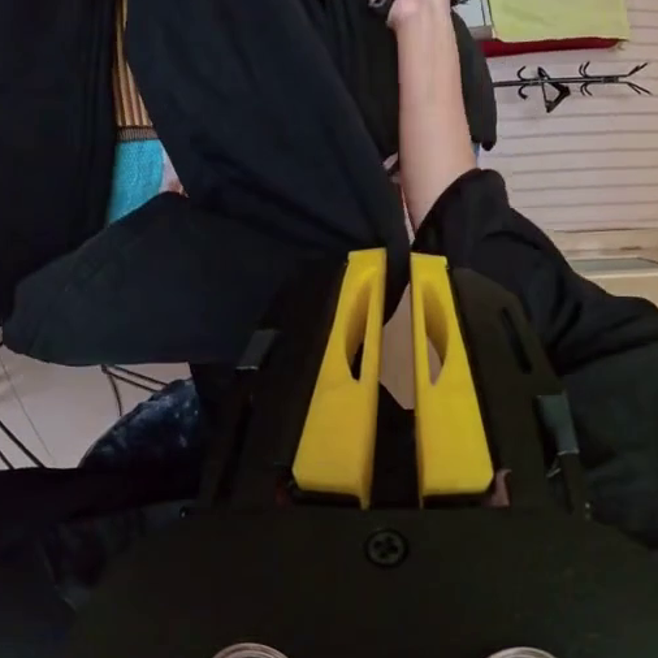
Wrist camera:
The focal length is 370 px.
<question>Camera distance of pixel column 584, row 190? (in m)</question>
<answer>Maybe 2.20 metres.</answer>
<question>Looking at this photo, would you say pixel column 453, row 444 is nearer to the camera than pixel column 627, row 148?</question>
<answer>Yes</answer>
<question>Need depth of pixel column 295, row 325 from the camera. (in m)</question>
<answer>Approximately 0.10 metres.</answer>
<question>Report the point-to-point distance between pixel column 453, row 444 and pixel column 295, row 325. (in m)</question>
<answer>The distance is about 0.05 metres.</answer>
<question>Can you tell if pixel column 559, row 223 is closer to the camera than pixel column 509, row 35?</question>
<answer>No</answer>
<question>Distance of pixel column 549, row 168 from the lens? (in m)</question>
<answer>2.24 metres.</answer>
